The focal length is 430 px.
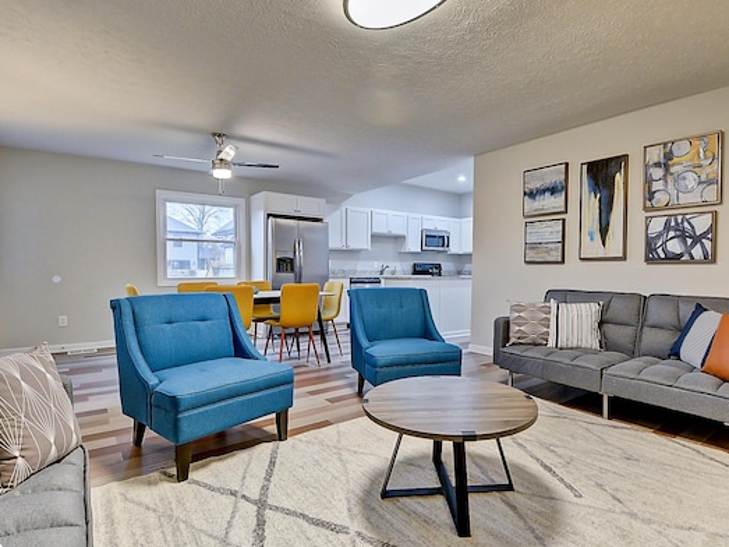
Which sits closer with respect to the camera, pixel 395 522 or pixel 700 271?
pixel 395 522

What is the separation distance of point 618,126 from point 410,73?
2.13m

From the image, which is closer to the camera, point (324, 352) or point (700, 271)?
point (700, 271)

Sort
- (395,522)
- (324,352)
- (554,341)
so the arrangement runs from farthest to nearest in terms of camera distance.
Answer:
(324,352)
(554,341)
(395,522)

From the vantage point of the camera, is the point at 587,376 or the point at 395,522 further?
the point at 587,376

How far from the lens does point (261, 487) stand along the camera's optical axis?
6.77 feet

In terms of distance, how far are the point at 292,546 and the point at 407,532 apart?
17.8 inches

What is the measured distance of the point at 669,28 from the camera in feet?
7.67

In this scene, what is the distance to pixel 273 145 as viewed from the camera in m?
4.95

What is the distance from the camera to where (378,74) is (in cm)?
305

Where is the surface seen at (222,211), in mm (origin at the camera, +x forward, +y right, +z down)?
(6591, -2132, -938)

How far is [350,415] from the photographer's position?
10.1 feet

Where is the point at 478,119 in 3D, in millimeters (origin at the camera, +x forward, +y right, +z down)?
(3870, 1062, -1420)

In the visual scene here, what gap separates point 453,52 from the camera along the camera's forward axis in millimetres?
2691

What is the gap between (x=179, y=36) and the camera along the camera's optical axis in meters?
2.62

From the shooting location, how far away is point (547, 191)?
434cm

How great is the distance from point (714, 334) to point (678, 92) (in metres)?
1.91

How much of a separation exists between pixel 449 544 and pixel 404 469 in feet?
2.00

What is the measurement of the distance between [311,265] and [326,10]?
467 centimetres

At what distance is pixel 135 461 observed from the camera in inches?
94.7

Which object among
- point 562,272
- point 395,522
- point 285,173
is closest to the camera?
point 395,522

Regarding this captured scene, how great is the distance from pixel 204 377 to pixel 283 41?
204 cm

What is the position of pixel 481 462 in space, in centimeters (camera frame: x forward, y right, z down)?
(228, 64, 103)
